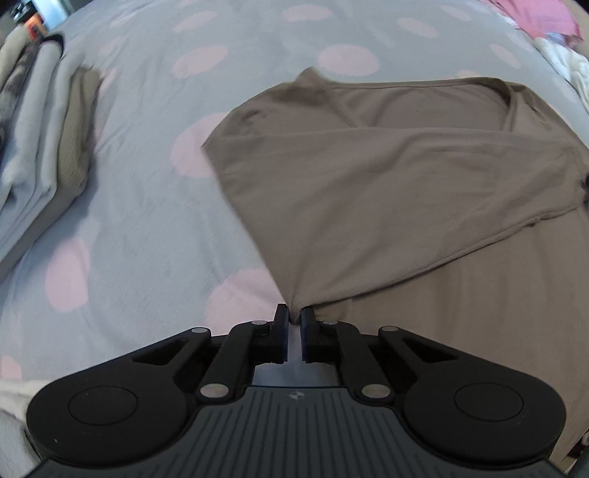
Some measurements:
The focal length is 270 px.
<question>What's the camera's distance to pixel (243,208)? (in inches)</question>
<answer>From the viewpoint of this photo, pixel (243,208) is 7.5 inches away.</answer>
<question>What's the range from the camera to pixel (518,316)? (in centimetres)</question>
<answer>Pixel (518,316) lies at roughly 16.9 centimetres from the camera.</answer>
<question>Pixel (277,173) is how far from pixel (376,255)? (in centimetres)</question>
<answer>The straight-line distance between pixel (376,255) and pixel (277,173) is 9.1 centimetres.</answer>
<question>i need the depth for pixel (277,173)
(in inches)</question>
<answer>Looking through the camera, pixel (277,173) is about 7.8 inches away.</answer>
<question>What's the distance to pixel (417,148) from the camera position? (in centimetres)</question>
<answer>Pixel (417,148) is at a depth of 20.4 centimetres.</answer>
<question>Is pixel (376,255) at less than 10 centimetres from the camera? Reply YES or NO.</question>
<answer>NO</answer>
